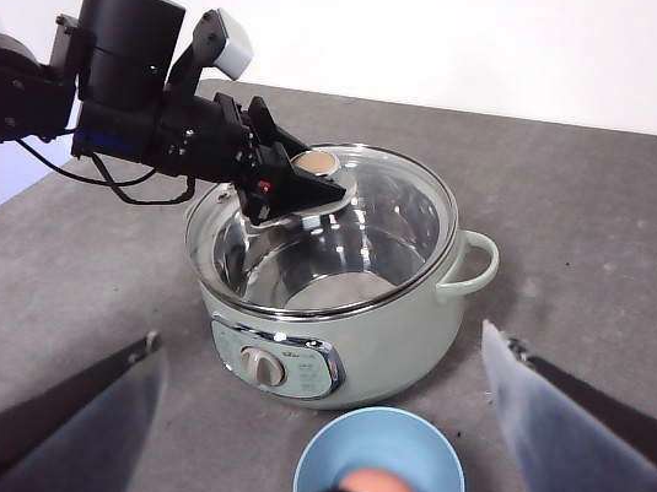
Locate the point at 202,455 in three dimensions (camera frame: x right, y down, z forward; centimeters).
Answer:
(-11.0, 18.3, 48.6)

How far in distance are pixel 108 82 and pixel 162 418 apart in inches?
12.56

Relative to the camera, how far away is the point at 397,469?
0.438 meters

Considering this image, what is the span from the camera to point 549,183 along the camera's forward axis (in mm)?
689

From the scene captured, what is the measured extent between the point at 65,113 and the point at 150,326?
322mm

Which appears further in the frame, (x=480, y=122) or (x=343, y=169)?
(x=480, y=122)

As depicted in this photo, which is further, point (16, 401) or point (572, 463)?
point (16, 401)

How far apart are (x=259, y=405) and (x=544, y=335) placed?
27.4 cm

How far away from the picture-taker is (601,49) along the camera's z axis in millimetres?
707

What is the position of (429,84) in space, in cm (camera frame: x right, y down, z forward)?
(15.7, -25.4, 86.5)

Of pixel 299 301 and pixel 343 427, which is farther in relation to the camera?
pixel 299 301

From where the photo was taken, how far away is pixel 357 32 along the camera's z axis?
0.870m

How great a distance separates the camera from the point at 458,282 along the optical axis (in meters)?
0.429

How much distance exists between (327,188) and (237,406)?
22.6 cm

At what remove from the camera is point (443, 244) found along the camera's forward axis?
1.432 feet

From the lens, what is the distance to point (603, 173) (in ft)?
2.253

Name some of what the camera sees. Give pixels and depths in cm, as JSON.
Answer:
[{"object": "steamer", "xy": [381, 330], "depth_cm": 41.4}, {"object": "plate", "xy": [332, 459], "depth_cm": 43.1}]

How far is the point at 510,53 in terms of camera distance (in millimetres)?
771
